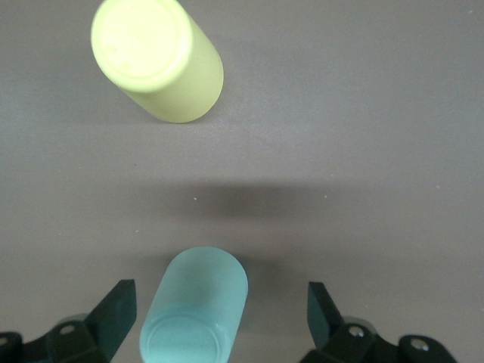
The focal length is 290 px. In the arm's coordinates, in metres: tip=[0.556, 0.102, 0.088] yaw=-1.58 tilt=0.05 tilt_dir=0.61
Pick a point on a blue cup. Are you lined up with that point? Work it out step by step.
Blue cup: at (190, 325)
Where the gripper would land: (233, 244)
Offset right in the image ≈ -0.019 m
Offset up in the image ≈ -0.021 m
Image right, in the arm's axes = (cos(yaw), sin(yaw)) = (cos(-1.58), sin(-1.58)) = (-0.009, -1.000)
Image up, in the arm's axes = (-sin(yaw), cos(yaw)) = (1.000, -0.009)
Move = offset right · image right + offset up · image up = -0.019 · (-0.009, -1.000) + (-0.021) · (1.000, -0.009) = (-0.021, 0.019) m
Goal = tip + move = (0.556, 0.102) + (-0.021, 0.019) = (0.535, 0.121) m
Length of the move = √((-0.021)² + 0.019²) = 0.028 m
Lined up (within 0.02 m)? 0.028 ≥ 0.02, so no
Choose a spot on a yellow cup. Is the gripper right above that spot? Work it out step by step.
Yellow cup: at (153, 52)
Where the gripper would land: (233, 244)
Offset right in the image ≈ -0.035 m
Offset up in the image ≈ 0.131 m
Image right, in the arm's axes = (cos(yaw), sin(yaw)) = (cos(-1.58), sin(-1.58)) = (-0.009, -1.000)
Image up, in the arm's axes = (-sin(yaw), cos(yaw)) = (1.000, -0.009)
Move = offset right · image right + offset up · image up = -0.035 · (-0.009, -1.000) + 0.131 · (1.000, -0.009) = (0.131, 0.034) m
Goal = tip + move = (0.556, 0.102) + (0.131, 0.034) = (0.687, 0.136) m
Length of the move = √(0.131² + 0.034²) = 0.135 m
Lined up (within 0.02 m)? 0.135 ≥ 0.02, so no
